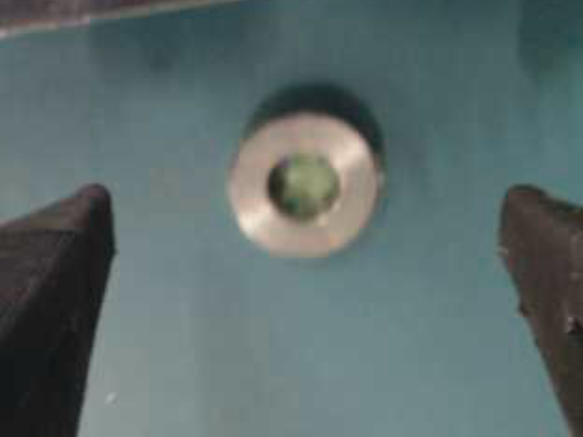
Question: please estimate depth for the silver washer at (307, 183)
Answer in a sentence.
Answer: The camera sees the silver washer at (307, 183) at a depth of 20.5 centimeters.

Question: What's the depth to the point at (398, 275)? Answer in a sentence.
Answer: The image puts the point at (398, 275) at a depth of 21.2 centimeters.

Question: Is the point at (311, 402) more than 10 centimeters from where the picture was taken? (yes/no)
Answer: Yes

